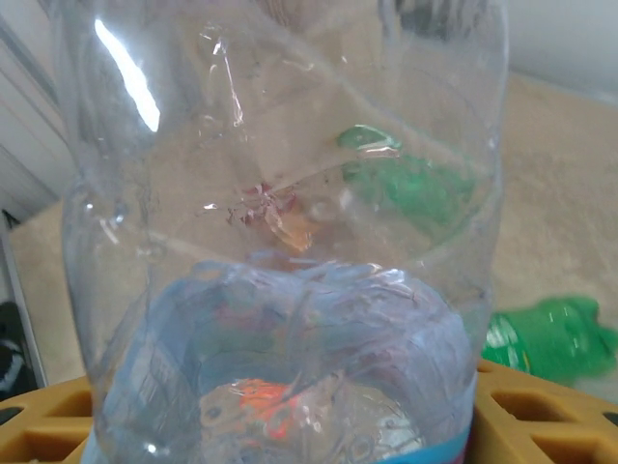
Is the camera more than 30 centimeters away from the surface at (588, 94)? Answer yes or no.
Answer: Yes.
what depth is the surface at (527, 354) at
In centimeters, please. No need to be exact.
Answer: 27 centimeters.
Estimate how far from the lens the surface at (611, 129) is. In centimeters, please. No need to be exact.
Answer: 45 centimeters.
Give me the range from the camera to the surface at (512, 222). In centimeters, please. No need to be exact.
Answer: 40 centimeters.
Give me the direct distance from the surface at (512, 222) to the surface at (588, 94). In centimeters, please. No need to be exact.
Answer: 25 centimeters.
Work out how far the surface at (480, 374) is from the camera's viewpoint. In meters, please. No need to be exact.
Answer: 0.08 meters.
